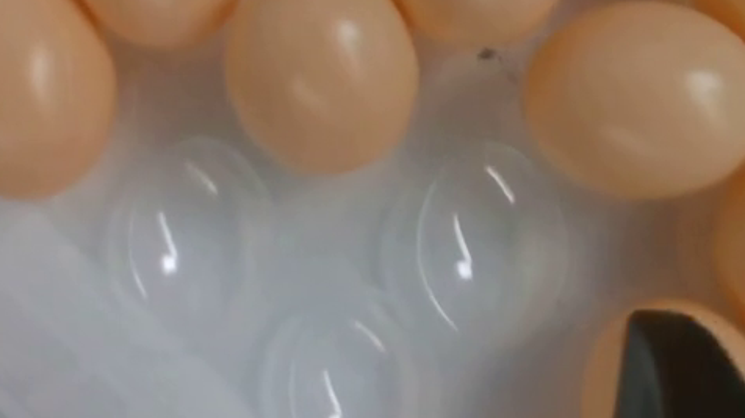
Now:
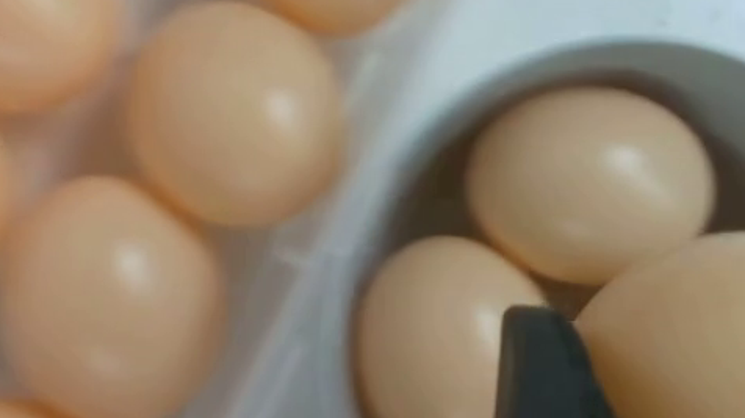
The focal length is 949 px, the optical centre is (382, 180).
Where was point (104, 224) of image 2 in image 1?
out of view
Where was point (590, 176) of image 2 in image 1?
out of view
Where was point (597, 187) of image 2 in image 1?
out of view
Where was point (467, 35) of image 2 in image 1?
out of view
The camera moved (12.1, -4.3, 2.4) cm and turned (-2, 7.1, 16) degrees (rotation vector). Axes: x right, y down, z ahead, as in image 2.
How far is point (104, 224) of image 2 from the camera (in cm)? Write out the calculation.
In image 1: out of view, so can't triangulate
Depth ≈ 18.8 cm
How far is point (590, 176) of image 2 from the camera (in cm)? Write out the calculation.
In image 1: out of view, so can't triangulate
Depth ≈ 19.7 cm
